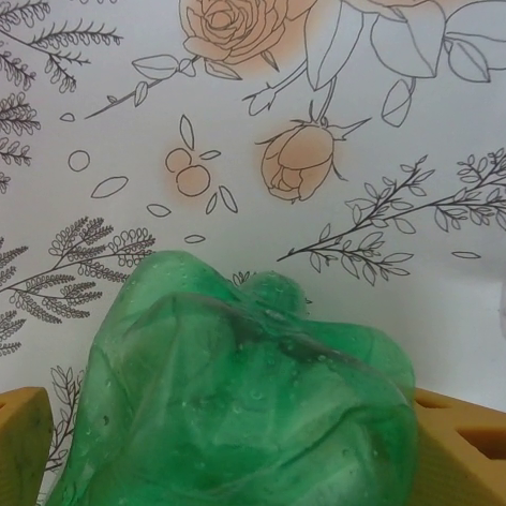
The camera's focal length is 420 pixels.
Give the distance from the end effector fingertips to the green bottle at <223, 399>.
The fingertips are 3.2 cm from the green bottle at <223, 399>.
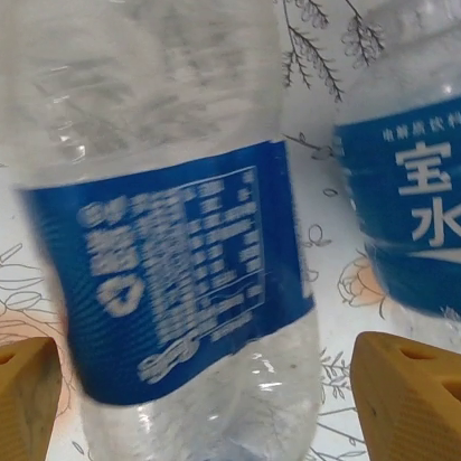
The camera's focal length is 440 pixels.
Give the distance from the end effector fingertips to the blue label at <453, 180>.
The fingertips are 6.0 cm from the blue label at <453, 180>.
